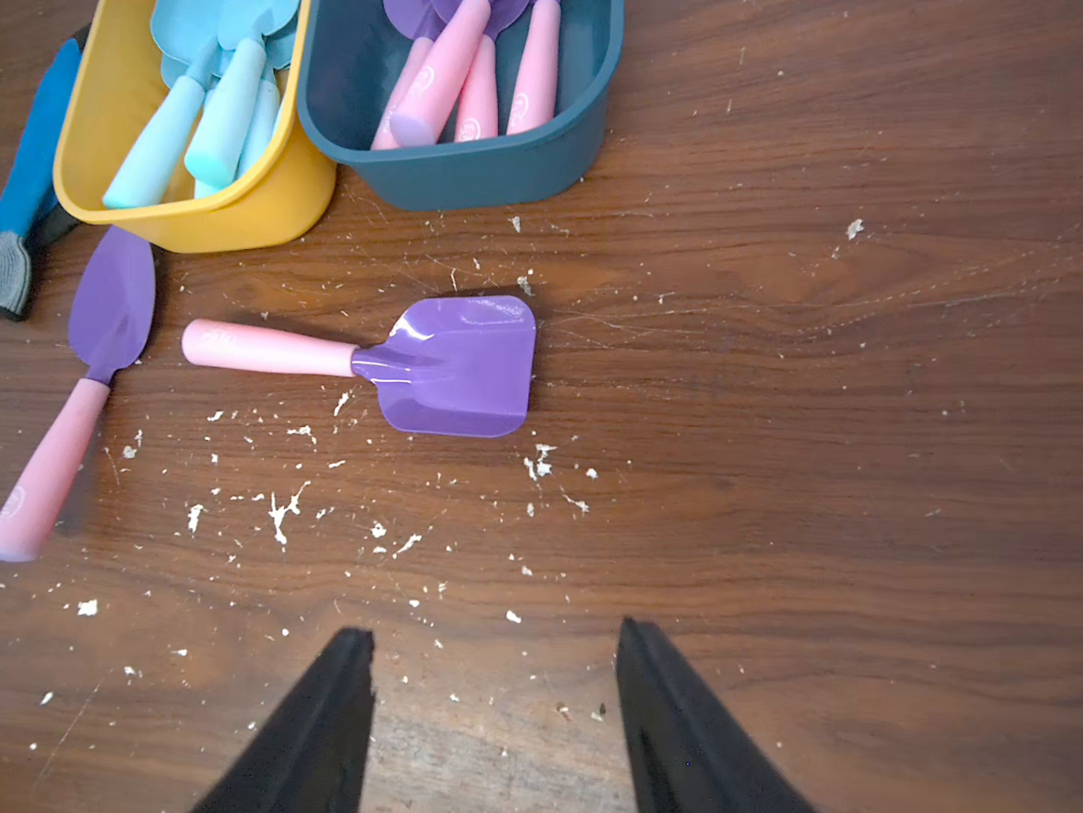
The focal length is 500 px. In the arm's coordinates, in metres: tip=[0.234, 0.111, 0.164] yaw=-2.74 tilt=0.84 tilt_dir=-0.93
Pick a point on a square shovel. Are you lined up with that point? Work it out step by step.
Square shovel: at (460, 368)
Going straight down, the gripper lands at: (564, 604)
Offset right in the picture: about -0.047 m
Offset up in the picture: about 0.108 m
Picture right, in the arm's axes = (cos(yaw), sin(yaw)) = (cos(-2.74), sin(-2.74)) = (-0.920, -0.391)
Picture up, in the arm's axes = (-sin(yaw), cos(yaw)) = (0.391, -0.920)
Move = offset right * picture right + offset up * picture up = -0.047 * (-0.920, -0.391) + 0.108 * (0.391, -0.920) = (0.085, -0.081) m
Target = tip + move = (0.234, 0.111) + (0.085, -0.081) = (0.319, 0.030) m
Distance to move = sqrt(0.085^2 + (-0.081)^2) = 0.117 m
Lined up (within 0.02 m)? 0.117 >= 0.02, so no
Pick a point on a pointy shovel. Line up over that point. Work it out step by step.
Pointy shovel: at (113, 312)
Going straight down, the gripper lands at: (564, 604)
Offset right in the picture: about -0.305 m
Offset up in the picture: about 0.171 m
Picture right, in the arm's axes = (cos(yaw), sin(yaw)) = (cos(-2.74), sin(-2.74)) = (-0.920, -0.391)
Picture up, in the arm's axes = (-sin(yaw), cos(yaw)) = (0.391, -0.920)
Move = offset right * picture right + offset up * picture up = -0.305 * (-0.920, -0.391) + 0.171 * (0.391, -0.920) = (0.347, -0.038) m
Target = tip + move = (0.234, 0.111) + (0.347, -0.038) = (0.581, 0.073) m
Distance to move = sqrt(0.347^2 + (-0.038)^2) = 0.349 m
Lined up before moving (within 0.02 m)? 0.349 >= 0.02, so no
